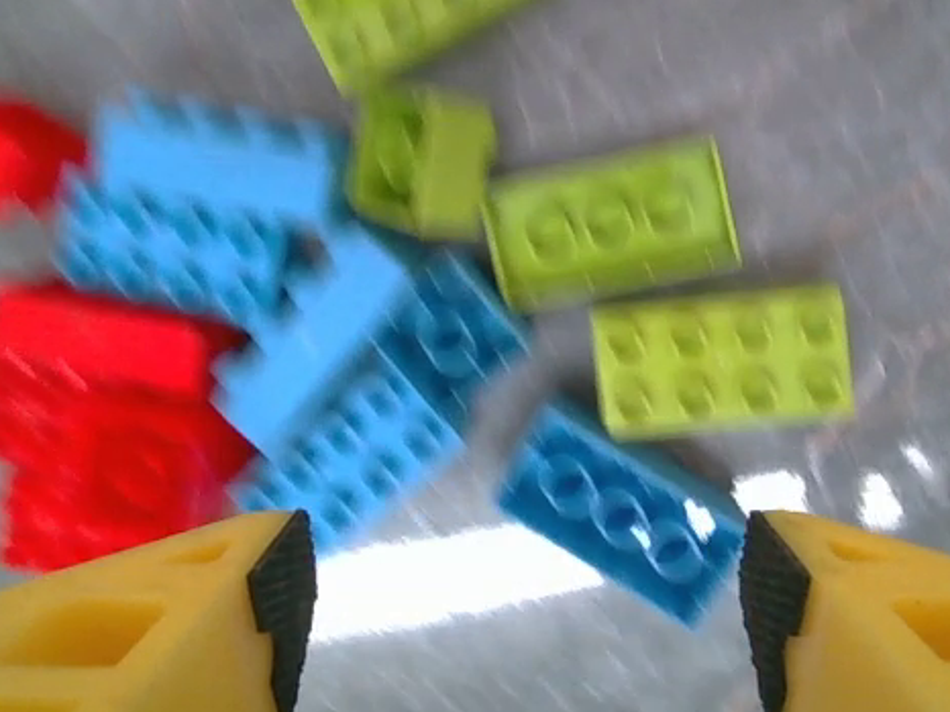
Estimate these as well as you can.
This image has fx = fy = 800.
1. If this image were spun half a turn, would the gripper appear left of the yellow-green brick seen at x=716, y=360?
No.
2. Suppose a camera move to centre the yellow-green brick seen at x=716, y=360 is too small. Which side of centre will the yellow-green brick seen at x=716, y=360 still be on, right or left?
Right.
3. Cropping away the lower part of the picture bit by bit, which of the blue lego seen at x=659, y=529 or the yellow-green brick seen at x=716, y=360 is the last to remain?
The yellow-green brick.
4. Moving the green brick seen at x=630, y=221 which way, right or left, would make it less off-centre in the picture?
Left.
